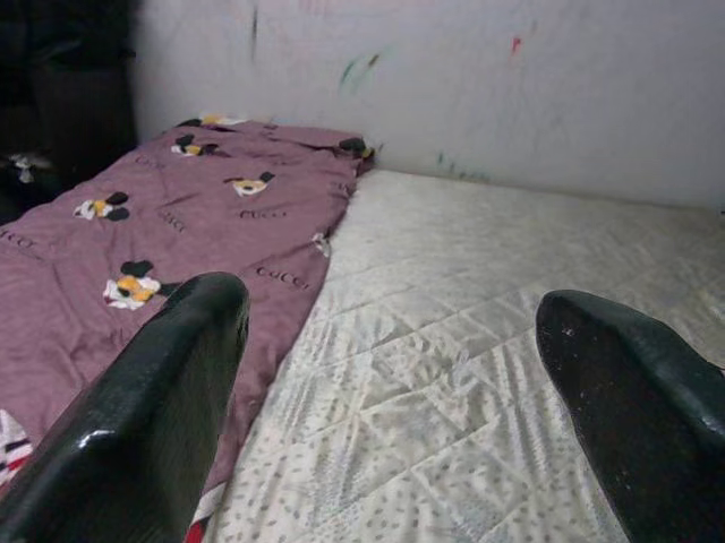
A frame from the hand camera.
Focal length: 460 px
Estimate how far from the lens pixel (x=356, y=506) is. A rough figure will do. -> The depth is 47 cm.
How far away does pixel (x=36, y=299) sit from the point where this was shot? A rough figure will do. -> I'd estimate 69 cm.
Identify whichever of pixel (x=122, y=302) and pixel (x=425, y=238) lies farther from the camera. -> Pixel (x=425, y=238) is further away.
